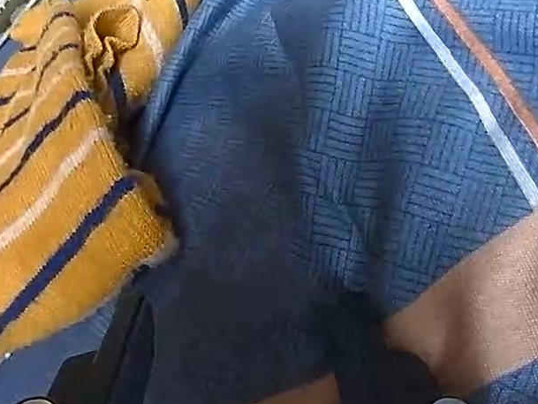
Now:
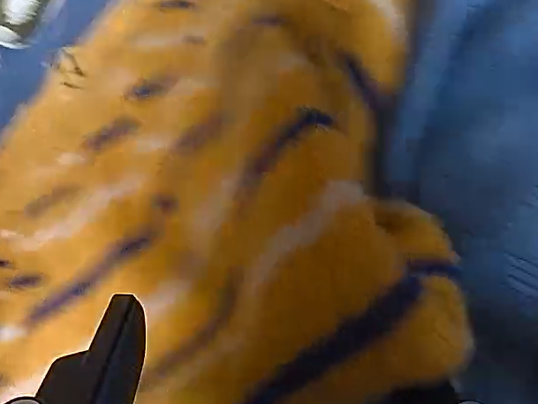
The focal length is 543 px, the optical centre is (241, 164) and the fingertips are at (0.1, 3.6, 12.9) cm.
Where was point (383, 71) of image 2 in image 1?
[139, 88]
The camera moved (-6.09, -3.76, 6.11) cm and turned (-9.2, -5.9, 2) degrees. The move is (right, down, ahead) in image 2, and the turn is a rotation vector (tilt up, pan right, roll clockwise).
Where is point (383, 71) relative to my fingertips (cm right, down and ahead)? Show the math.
Same point in image 1: (139, 88)
Lens distortion: small
Corrected for the turn = (139, 88) rotated by (9.2, 5.9, -2) degrees = (189, 1)
Shift in x = 189 - 383 = -194 px
Pixels from centre = 189 - 241 = -52 px
Depth = (focal length * move right - pixels from centre * move ahead) / shift = (543 * (-6.09) - (-52) * 6.11) / (-194) = (-3306.87 - (-317.72)) / (-194) = -2989.15 / (-194) = 15.4 cm
Right of the camera: about 4.2 cm
Down from the camera: about -2.8 cm
From the fingertips = (right, down, depth) - fingertips = (4.2, -2.8, 15.4) - (0.1, 3.6, 12.9) = (4.1, -6.4, 2.5) cm
Between the fingers? no
